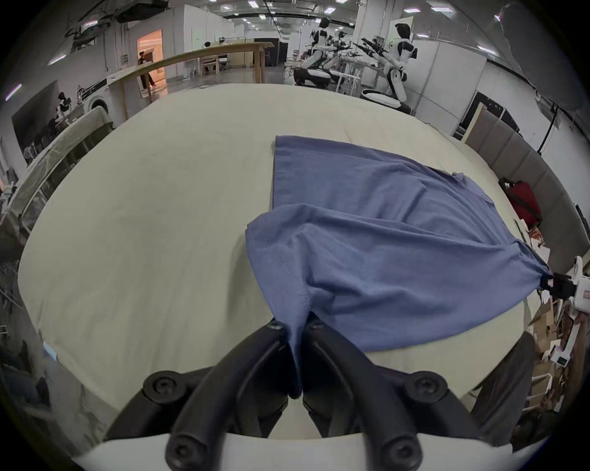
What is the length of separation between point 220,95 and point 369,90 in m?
2.348

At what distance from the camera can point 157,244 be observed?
160 mm

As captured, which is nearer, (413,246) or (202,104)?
(413,246)

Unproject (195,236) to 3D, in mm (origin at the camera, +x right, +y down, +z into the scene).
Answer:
(-104, 1, 172)

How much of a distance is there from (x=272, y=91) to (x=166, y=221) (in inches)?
28.46

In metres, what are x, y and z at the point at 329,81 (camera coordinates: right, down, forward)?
(0.667, -2.963, 2.575)

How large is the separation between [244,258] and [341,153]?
25.1cm

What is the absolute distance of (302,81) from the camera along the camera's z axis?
2557 millimetres

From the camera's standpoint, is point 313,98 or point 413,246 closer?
point 413,246

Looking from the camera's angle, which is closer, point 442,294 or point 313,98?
point 442,294

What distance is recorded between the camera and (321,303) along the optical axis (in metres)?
0.145

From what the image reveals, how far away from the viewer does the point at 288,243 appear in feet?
0.561

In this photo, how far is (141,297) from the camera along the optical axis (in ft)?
0.410

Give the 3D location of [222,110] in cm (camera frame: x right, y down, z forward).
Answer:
(-20.9, -36.3, 41.1)

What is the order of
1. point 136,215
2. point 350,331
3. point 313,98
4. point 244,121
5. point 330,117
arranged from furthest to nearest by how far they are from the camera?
point 313,98 → point 330,117 → point 244,121 → point 136,215 → point 350,331

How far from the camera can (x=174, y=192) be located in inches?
8.12

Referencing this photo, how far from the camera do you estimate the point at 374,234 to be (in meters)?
0.195

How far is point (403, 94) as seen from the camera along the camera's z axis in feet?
5.383

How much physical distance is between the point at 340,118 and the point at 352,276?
46.8 centimetres

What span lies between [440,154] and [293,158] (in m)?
0.555

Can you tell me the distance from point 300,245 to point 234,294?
0.075 metres

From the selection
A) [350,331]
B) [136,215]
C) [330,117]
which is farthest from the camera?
[330,117]

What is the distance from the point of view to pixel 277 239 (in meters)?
0.173
